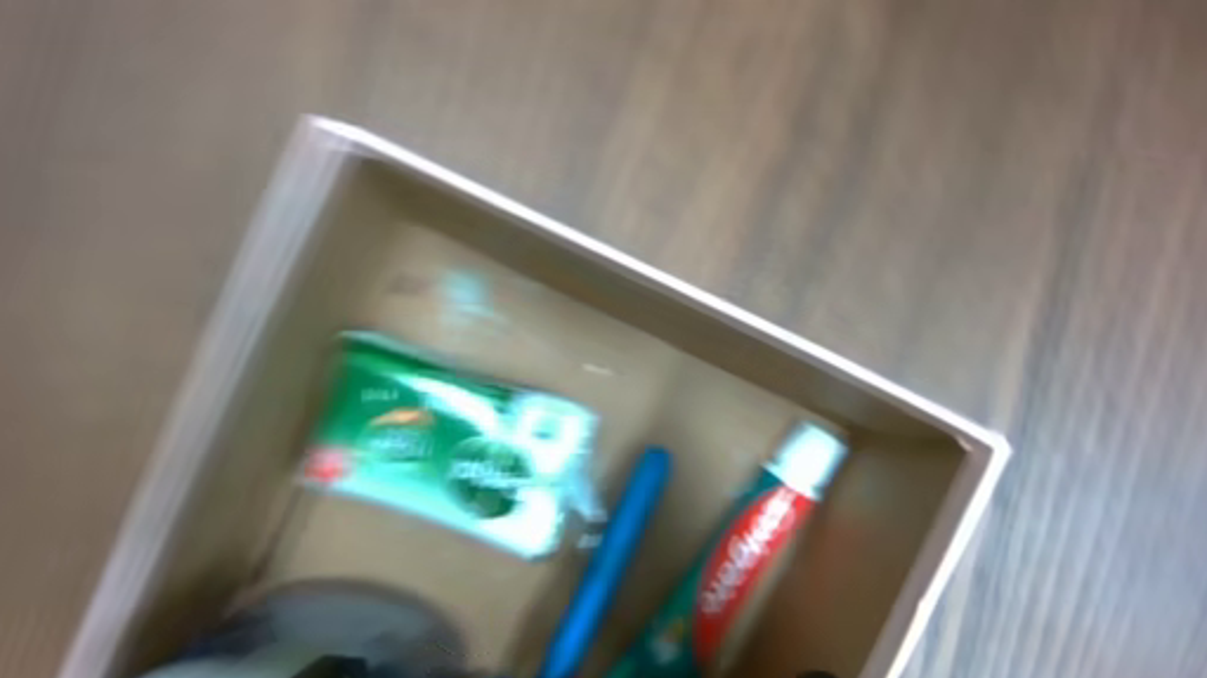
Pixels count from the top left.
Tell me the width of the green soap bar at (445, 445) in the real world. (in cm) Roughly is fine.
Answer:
5cm
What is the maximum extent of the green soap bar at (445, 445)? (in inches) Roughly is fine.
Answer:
3in
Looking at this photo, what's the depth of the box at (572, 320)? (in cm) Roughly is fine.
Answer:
29cm
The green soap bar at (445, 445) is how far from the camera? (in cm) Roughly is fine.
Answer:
26cm
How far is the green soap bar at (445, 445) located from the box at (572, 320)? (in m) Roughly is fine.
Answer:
0.07m
